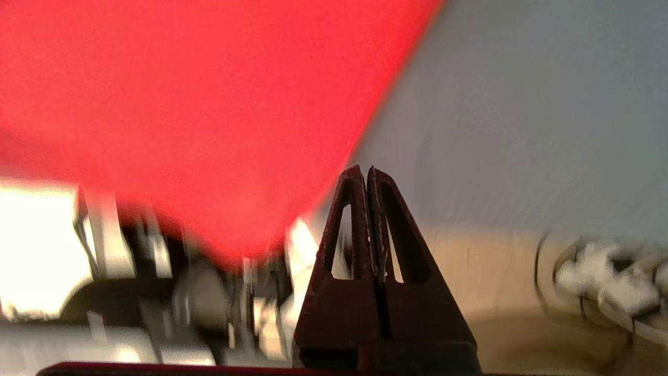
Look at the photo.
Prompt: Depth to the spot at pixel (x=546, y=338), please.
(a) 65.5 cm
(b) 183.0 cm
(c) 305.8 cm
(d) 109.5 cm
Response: (d)

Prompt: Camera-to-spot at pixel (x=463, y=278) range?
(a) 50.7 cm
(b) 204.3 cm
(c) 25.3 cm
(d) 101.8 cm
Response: (d)

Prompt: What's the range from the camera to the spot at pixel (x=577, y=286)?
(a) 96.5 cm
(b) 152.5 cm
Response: (a)

